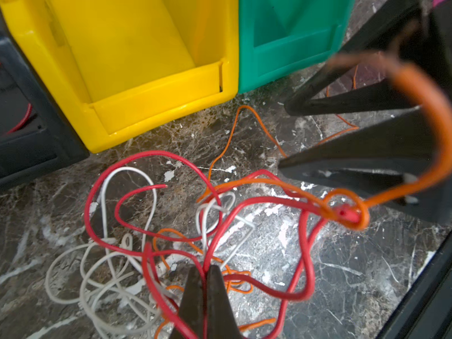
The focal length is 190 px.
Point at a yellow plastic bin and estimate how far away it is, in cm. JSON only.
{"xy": [133, 64], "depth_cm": 17.2}
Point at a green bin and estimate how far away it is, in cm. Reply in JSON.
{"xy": [285, 25], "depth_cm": 21.7}
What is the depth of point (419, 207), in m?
0.094
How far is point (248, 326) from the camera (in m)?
0.153
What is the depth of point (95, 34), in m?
0.170
